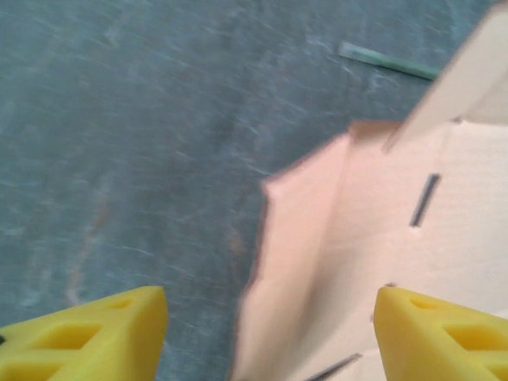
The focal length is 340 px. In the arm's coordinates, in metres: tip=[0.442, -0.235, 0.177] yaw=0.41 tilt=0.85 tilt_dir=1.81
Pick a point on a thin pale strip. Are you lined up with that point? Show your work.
Thin pale strip: pixel (390, 62)
Where the gripper would land, going straight down: (230, 307)
Offset right in the picture ~ 0.147 m
Offset up in the picture ~ 0.223 m
Picture right, in the arm's axes = (cos(yaw), sin(yaw)) = (cos(0.41), sin(0.41)) = (0.917, 0.399)
Picture up, in the arm's axes = (-sin(yaw), cos(yaw)) = (-0.399, 0.917)
Move = offset right * picture right + offset up * picture up = 0.147 * (0.917, 0.399) + 0.223 * (-0.399, 0.917) = (0.046, 0.263) m
Goal = tip + move = (0.442, -0.235) + (0.046, 0.263) = (0.488, 0.028) m
Distance to move = sqrt(0.046**2 + 0.263**2) = 0.267 m
Lined up (within 0.02 m)? 0.267 >= 0.02, so no
